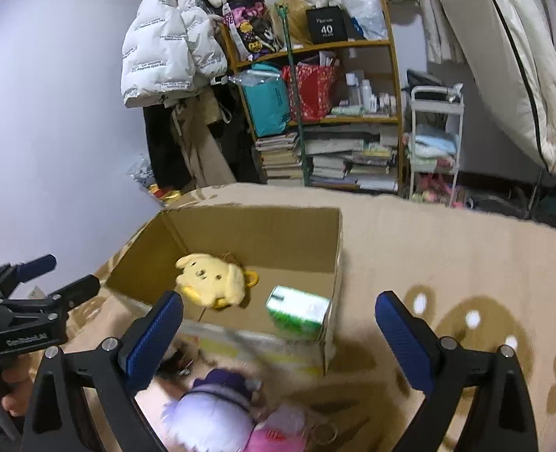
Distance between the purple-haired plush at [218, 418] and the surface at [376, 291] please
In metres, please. 0.231 m.
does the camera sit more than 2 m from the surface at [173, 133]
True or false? False.
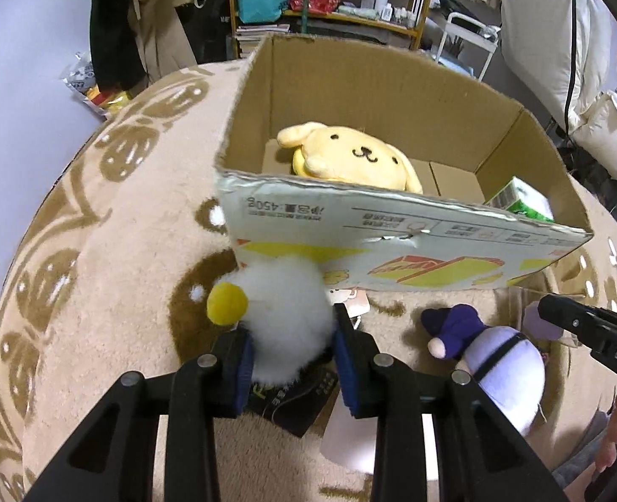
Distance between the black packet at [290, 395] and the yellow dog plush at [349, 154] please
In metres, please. 0.158 m.
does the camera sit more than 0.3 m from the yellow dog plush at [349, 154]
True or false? False.
